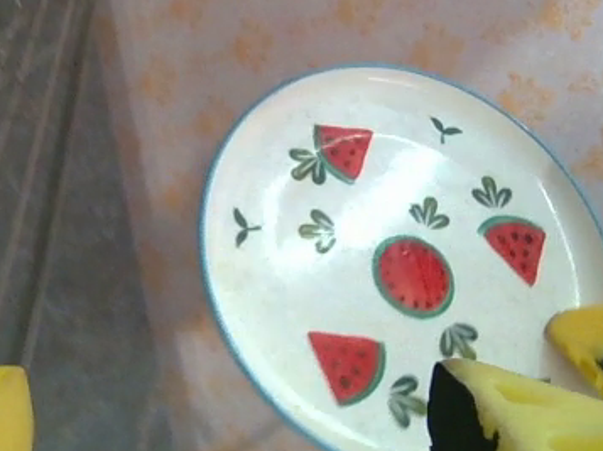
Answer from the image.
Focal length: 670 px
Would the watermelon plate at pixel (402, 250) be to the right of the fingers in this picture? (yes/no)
Yes.
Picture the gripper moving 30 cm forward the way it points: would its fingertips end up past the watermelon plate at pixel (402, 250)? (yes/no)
Yes.
